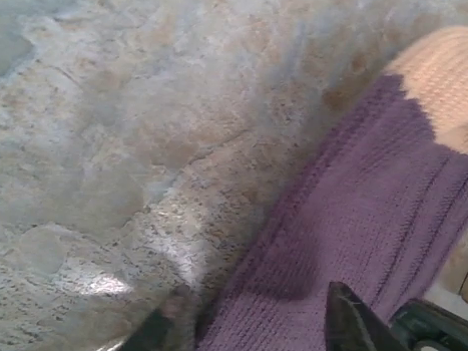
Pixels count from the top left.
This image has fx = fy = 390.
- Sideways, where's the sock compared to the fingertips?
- Right 1.2 inches
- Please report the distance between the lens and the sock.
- 4.1 inches
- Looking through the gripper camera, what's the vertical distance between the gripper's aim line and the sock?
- Up 0.5 inches
